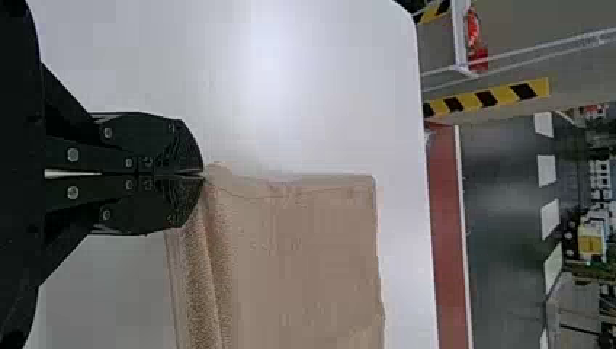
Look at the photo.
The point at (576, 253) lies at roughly 6.72 metres from the camera.
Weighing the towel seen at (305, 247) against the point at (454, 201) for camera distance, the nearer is the towel seen at (305, 247).
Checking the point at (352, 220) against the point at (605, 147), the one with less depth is the point at (352, 220).
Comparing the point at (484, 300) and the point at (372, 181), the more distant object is the point at (484, 300).
